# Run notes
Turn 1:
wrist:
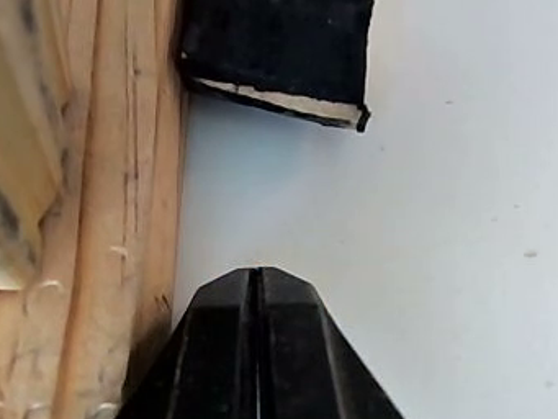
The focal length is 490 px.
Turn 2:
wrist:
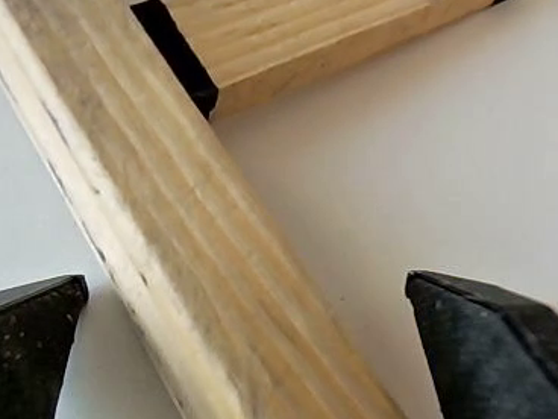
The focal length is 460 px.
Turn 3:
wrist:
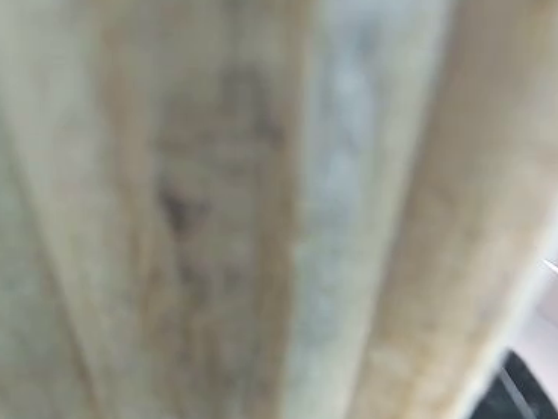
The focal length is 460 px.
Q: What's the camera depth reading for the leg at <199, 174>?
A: approx. 4.0 cm
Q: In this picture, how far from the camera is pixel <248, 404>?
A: approx. 5.1 cm
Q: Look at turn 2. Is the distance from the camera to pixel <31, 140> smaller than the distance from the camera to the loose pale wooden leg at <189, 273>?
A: no
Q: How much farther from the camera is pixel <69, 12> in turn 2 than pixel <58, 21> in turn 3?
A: 5.8 cm
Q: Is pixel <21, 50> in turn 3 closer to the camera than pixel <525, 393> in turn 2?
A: yes
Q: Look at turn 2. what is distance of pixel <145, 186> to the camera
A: approx. 8.3 cm
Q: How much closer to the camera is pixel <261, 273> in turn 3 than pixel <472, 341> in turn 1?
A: 5.9 cm
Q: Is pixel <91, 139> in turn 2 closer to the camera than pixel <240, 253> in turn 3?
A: no
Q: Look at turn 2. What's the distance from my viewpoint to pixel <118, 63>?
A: approx. 9.2 cm
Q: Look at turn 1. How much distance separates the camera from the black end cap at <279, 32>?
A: approx. 11.1 cm
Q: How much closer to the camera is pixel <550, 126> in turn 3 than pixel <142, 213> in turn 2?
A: 3.6 cm
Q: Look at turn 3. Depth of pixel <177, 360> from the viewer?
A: approx. 4.8 cm
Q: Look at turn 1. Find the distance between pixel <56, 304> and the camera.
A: approx. 7.7 cm
